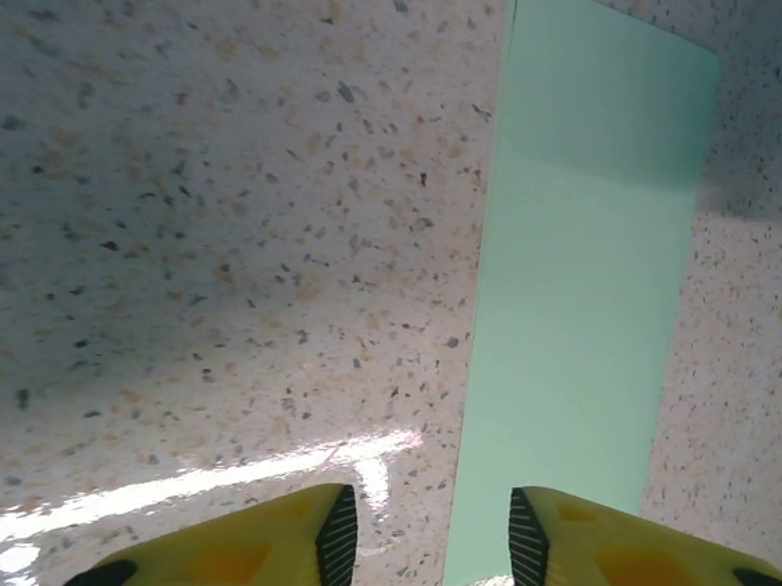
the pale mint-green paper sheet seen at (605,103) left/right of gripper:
right
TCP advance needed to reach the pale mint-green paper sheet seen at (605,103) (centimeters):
11
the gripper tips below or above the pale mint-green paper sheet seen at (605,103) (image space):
below
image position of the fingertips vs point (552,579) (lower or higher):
higher
